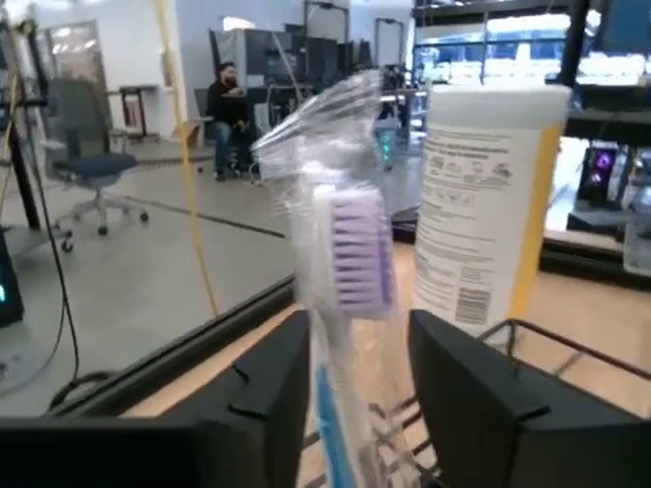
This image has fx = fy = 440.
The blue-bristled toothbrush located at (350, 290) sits 1.1 cm from the gripper's fingertips.
